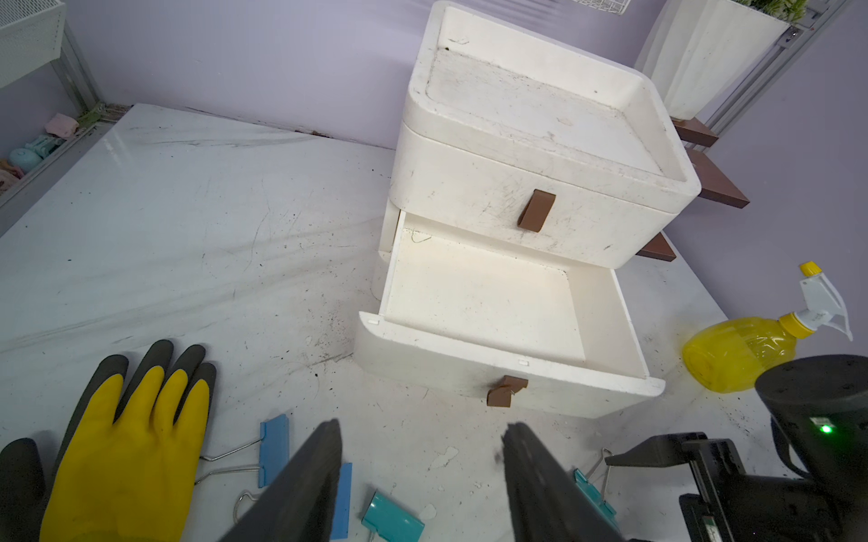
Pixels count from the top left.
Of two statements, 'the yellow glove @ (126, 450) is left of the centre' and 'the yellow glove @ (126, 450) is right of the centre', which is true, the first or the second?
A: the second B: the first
B

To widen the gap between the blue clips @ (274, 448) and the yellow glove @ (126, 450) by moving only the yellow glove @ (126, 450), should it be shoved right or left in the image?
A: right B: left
B

